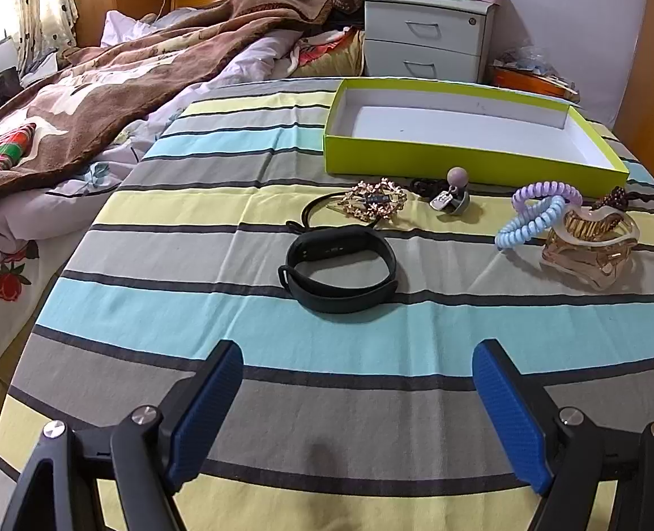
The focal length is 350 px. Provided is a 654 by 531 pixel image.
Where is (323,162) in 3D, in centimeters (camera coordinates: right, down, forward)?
(-0.4, -8.7, 28.6)

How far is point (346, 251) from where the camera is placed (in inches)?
8.40

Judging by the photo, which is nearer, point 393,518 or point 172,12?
point 393,518

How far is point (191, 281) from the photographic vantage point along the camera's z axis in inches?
8.18

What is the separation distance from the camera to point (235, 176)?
11.06 inches

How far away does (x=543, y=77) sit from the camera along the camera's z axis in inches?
38.94

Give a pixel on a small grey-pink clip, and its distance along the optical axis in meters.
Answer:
(454, 192), 0.226 meters

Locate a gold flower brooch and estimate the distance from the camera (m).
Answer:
(373,200), 0.233 m

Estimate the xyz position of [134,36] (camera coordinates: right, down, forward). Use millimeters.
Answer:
(-995, -1114, 1263)

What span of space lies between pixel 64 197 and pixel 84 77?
3.185ft

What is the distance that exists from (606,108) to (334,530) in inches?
65.66

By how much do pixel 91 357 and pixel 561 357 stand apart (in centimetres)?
27.1

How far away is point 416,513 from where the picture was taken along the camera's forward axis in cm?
11.4

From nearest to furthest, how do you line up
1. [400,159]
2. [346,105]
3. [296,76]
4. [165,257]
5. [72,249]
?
[165,257]
[400,159]
[346,105]
[72,249]
[296,76]

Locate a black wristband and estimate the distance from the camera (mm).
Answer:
[338,269], 208 mm

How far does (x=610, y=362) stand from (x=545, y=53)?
4.718 ft

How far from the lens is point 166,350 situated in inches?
6.91

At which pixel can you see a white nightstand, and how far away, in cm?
(427, 36), 86.7 cm

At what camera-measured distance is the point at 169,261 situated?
22.0cm

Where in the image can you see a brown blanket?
(50, 132)

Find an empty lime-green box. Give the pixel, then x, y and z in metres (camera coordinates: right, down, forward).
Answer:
[468, 158], at (0.106, -0.081, 0.239)

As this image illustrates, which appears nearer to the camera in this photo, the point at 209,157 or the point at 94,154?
the point at 209,157

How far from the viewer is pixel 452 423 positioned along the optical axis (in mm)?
140
